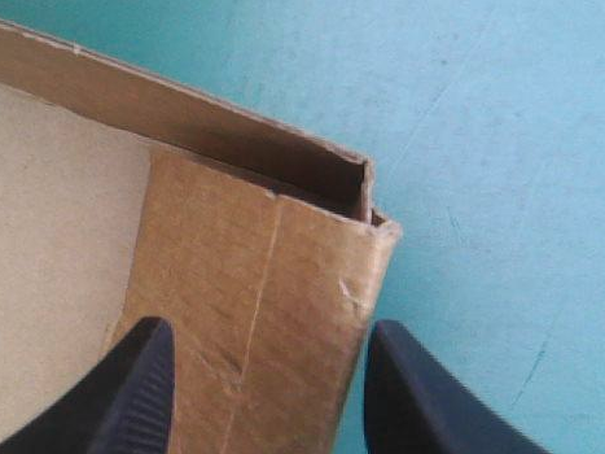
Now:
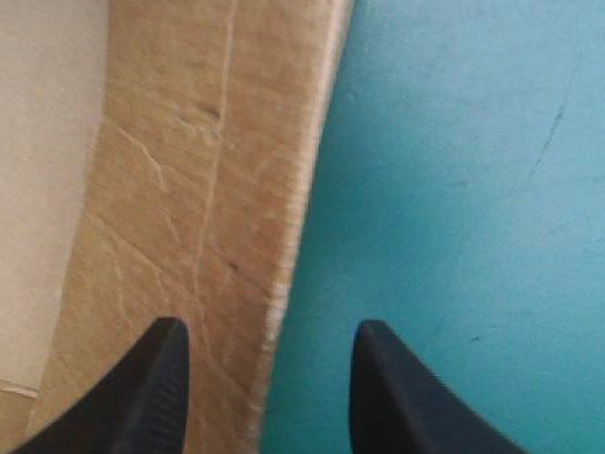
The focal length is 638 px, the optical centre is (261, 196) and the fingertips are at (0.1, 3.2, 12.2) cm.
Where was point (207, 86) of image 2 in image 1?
[232, 338]
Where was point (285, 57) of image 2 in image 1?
[311, 349]
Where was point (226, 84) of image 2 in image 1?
[250, 345]
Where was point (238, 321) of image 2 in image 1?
out of view
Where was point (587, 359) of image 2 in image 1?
out of view
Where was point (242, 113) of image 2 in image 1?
[264, 380]
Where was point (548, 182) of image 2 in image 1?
[529, 412]
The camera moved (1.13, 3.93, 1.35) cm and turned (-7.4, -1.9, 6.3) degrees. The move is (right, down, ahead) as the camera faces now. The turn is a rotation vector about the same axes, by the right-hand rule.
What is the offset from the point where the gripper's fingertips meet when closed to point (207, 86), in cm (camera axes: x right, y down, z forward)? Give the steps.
Same point in image 1: (232, 338)
Lens distortion: small
Corrected for the turn = (232, 338) rotated by (7.4, 1.9, -6.3) degrees = (264, 255)
Shift in y = 255 - 86 = 169 px
Pixels from centre = 255 - 196 = 59 px
Depth = (focal length * move down - pixels from centre * move ahead) / shift = (638 * 3.93 - 59 * 1.35) / 169 = (2507.34 - 79.65) / 169 = 2427.69 / 169 = 14.4 cm
Right of the camera = (x - centre x) * depth / focal length = (207 - 261) * 14.4 / 638 = -1.2 cm
Down from the camera = (y - centre y) * depth / focal length = (86 - 196) * 14.4 / 638 = -2.5 cm
From the fingertips = (right, down, depth) - fingertips = (-1.2, -2.5, 14.4) - (0.1, 3.2, 12.2) = (-1.3, -5.7, 2.2) cm
If I closed now, would that point be between the fingertips? no
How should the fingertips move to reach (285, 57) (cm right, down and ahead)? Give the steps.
Same point in image 1: (311, 349)
Lens distortion: small
Corrected for the turn = (311, 349) rotated by (7.4, 1.9, -6.3) degrees = (343, 257)
Shift in y = 257 - 57 = 200 px
Pixels from centre = 257 - 196 = 61 px
Depth = (focal length * move down - pixels from centre * move ahead) / shift = (638 * 3.93 - 61 * 1.35) / 200 = (2507.34 - 82.35) / 200 = 2424.99 / 200 = 12.1 cm
Right of the camera = (x - centre x) * depth / focal length = (285 - 261) * 12.1 / 638 = 0.5 cm
Down from the camera = (y - centre y) * depth / focal length = (57 - 196) * 12.1 / 638 = -2.6 cm
From the fingertips = (right, down, depth) - fingertips = (0.5, -2.6, 12.1) - (0.1, 3.2, 12.2) = (0.4, -5.8, -0.1) cm
If I closed now, would that point be between the fingertips? no
